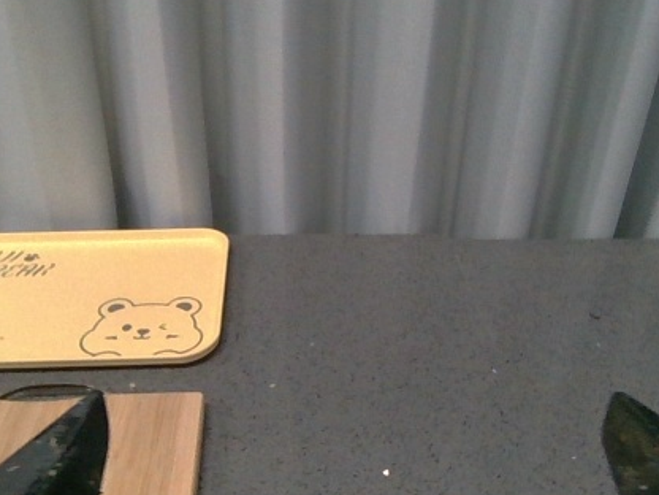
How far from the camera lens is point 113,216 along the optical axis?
28.82 inches

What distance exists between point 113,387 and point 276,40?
37.5cm

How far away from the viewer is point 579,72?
0.689m

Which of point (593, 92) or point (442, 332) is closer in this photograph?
point (442, 332)

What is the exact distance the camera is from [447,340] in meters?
0.558

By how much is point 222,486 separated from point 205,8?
474 millimetres

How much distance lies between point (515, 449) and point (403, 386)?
0.097 metres

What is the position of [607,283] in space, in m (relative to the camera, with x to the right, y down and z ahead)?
(0.282, 0.037, 0.656)

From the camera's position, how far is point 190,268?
2.149ft

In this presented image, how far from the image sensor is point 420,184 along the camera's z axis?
72.6cm

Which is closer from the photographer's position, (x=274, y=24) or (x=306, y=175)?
(x=274, y=24)

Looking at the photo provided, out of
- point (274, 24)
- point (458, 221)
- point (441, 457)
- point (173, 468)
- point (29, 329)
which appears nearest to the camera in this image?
point (173, 468)

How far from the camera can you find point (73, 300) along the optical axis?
596 mm

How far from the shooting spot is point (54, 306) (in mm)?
584

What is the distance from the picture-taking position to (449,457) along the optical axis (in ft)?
1.434

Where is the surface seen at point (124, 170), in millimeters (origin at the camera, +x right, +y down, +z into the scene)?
(-236, -88, 716)

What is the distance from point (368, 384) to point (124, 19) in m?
0.427

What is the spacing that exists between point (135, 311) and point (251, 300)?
0.360ft

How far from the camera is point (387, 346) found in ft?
1.796

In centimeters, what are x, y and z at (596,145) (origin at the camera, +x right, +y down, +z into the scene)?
(28.9, -11.1, 70.6)

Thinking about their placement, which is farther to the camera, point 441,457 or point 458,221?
point 458,221

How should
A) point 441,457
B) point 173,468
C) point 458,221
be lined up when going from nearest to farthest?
point 173,468 < point 441,457 < point 458,221

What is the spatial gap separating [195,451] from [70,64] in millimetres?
428
